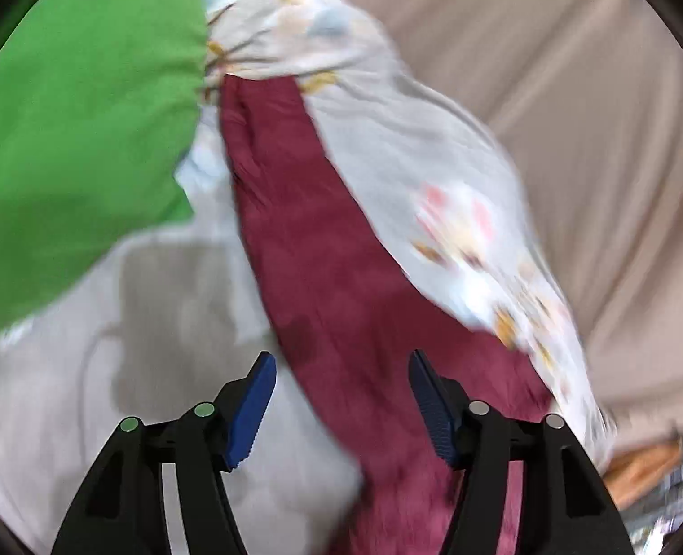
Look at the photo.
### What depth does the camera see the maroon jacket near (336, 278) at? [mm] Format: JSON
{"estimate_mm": 252}

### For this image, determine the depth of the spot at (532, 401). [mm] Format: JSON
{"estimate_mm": 345}

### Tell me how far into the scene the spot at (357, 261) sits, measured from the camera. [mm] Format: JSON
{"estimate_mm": 266}

